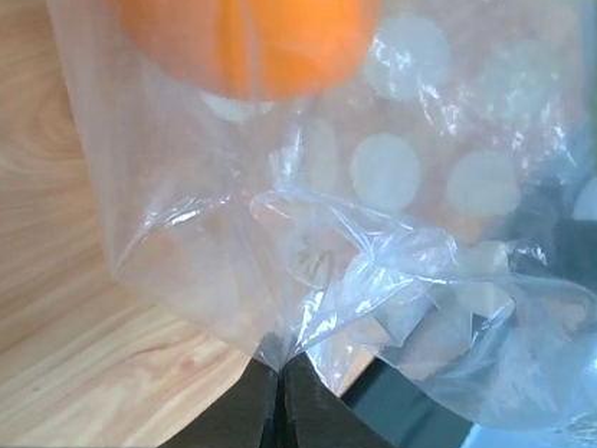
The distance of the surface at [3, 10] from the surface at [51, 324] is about 0.087 m.
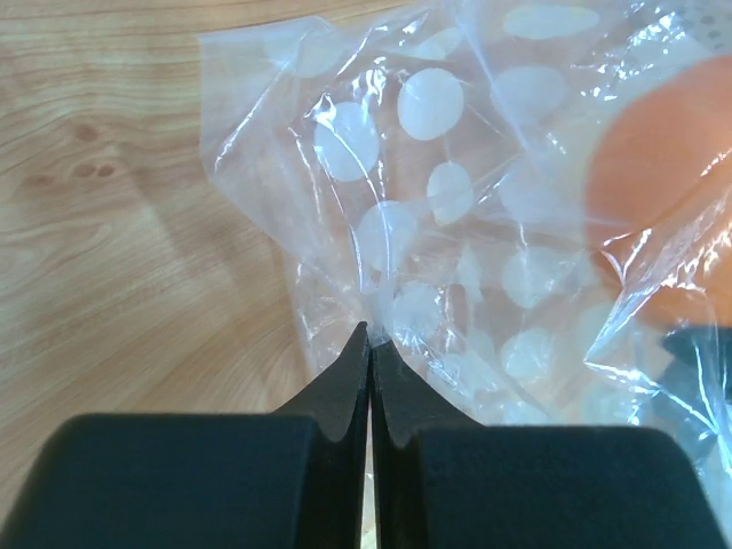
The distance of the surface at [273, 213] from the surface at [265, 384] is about 0.065 m.
